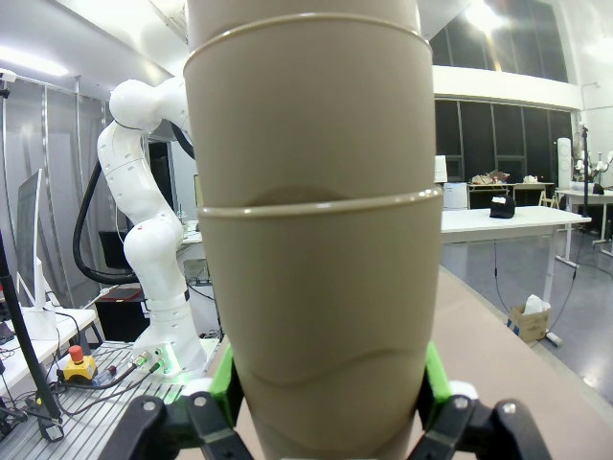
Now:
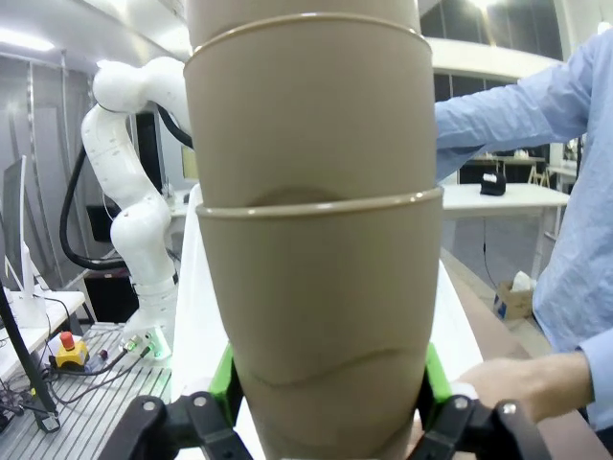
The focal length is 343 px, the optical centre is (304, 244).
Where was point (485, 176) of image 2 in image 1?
[494, 199]
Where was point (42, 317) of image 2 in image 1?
[52, 330]
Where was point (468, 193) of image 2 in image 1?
[478, 216]
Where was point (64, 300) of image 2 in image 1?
[75, 316]
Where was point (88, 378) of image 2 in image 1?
[96, 391]
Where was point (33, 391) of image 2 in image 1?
[39, 400]
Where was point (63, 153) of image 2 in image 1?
[76, 179]
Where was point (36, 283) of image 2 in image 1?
[48, 299]
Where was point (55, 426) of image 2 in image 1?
[58, 436]
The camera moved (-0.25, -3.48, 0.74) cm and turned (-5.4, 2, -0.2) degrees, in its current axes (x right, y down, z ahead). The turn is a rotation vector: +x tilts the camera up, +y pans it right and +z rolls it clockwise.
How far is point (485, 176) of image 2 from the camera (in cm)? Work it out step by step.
Match in image 1: (494, 199)
Lens distortion: too large to triangulate
Estimated depth ≈ 172.1 cm
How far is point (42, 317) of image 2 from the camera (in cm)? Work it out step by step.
Match in image 1: (52, 330)
Lens distortion: too large to triangulate
Estimated depth ≈ 74.8 cm
